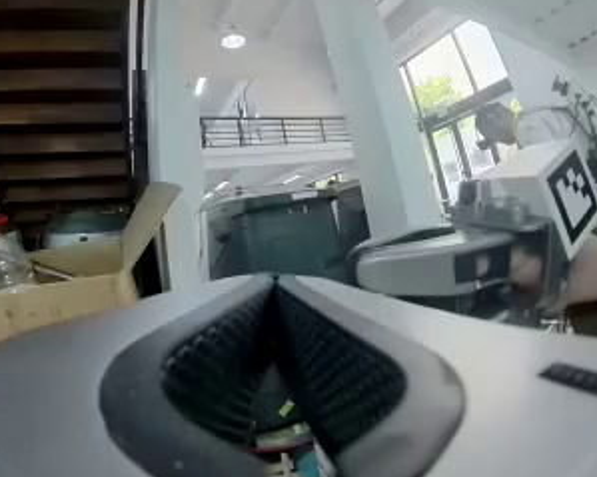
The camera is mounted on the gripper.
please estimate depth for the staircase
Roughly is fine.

1.4 meters from the camera.

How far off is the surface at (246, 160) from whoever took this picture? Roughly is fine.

It's roughly 4.1 meters from the lens.

